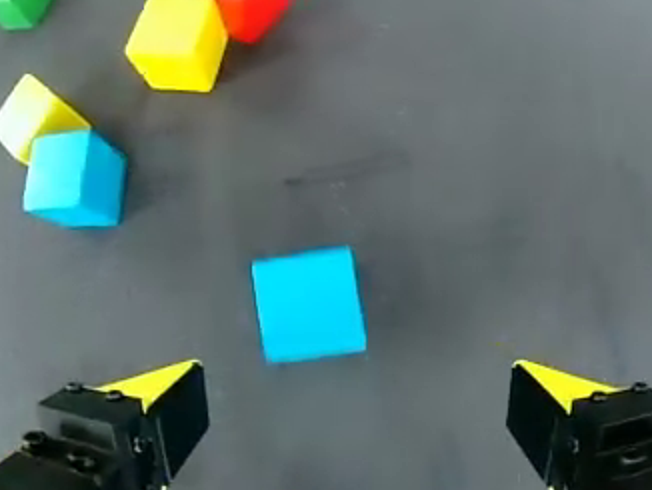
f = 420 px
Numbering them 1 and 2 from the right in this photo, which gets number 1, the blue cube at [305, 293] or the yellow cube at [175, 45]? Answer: the blue cube
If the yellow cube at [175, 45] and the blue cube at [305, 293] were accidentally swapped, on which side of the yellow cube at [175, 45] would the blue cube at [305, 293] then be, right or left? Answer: left
